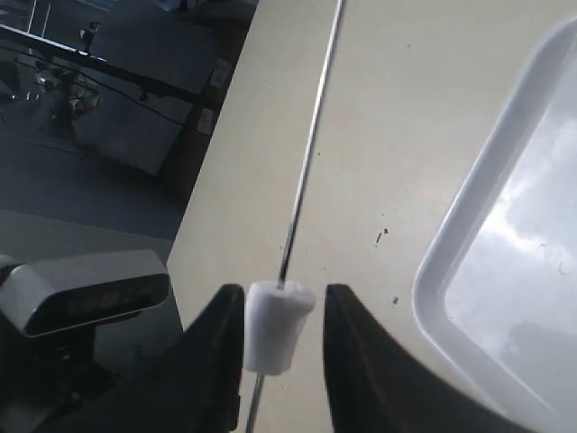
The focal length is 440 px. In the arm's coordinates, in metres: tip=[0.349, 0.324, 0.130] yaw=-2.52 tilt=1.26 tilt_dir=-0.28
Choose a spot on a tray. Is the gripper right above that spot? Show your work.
Tray: pixel (496, 292)
Where the gripper would land: (287, 315)
Gap right in the picture ≈ -0.039 m, ignoring height (the point only appears right of the landing spot because of the viewpoint)
Gap up in the picture ≈ 0.037 m
Picture right, in the arm's axes = (cos(yaw), sin(yaw)) = (cos(-2.52), sin(-2.52)) = (-0.813, -0.582)
Picture up, in the arm's axes = (-sin(yaw), cos(yaw)) = (0.582, -0.813)
Move = gap right · picture right + gap up · picture up = -0.039 · (-0.813, -0.582) + 0.037 · (0.582, -0.813) = (0.053, -0.007) m
New position = tip + move = (0.349, 0.324) + (0.053, -0.007) = (0.402, 0.317) m
Distance to move = √(0.053² + (-0.007)²) = 0.053 m
Lined up (within 0.02 m)? 0.053 ≥ 0.02, so no
